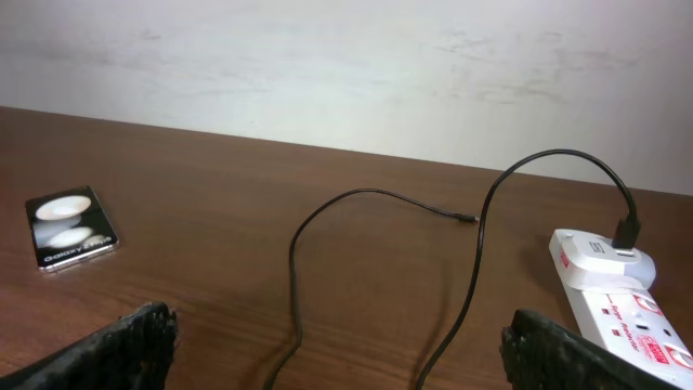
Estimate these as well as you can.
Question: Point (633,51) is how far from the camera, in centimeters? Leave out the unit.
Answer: 48

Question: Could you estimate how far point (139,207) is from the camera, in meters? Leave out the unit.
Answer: 0.46

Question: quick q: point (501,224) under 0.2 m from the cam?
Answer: No

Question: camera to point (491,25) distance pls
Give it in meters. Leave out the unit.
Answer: 0.51

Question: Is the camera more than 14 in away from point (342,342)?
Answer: No

